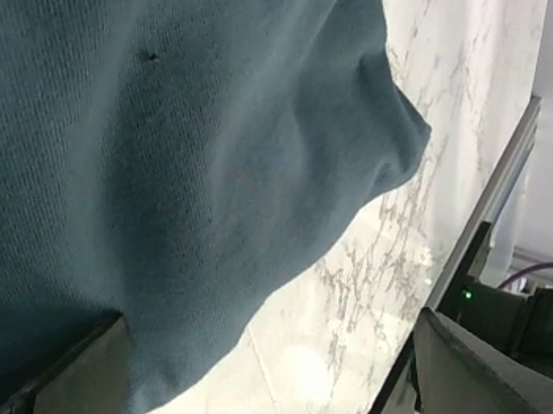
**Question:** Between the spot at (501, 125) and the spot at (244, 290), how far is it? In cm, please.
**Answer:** 50.2

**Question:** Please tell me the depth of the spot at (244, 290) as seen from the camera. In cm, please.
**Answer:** 16.7

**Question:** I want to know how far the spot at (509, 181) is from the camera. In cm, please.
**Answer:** 71.4

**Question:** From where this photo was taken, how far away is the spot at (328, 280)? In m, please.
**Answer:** 0.319

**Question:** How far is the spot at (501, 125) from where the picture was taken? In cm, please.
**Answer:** 60.4

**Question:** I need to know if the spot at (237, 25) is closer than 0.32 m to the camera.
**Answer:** Yes

